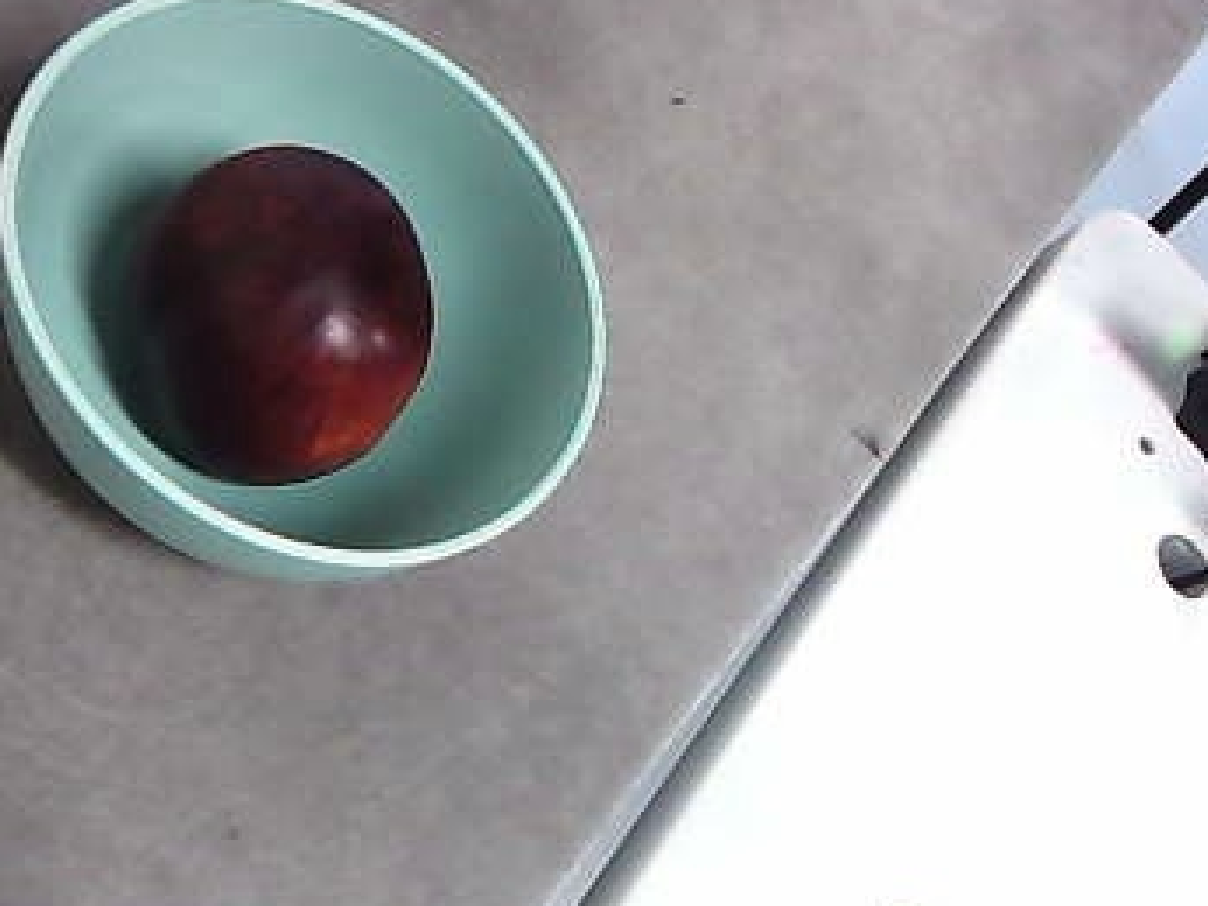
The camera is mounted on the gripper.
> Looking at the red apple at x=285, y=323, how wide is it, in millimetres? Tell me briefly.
About 55 mm.
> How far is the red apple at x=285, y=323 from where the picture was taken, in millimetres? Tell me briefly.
About 291 mm.
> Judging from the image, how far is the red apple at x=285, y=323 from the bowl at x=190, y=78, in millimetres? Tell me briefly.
About 66 mm, straight-line.
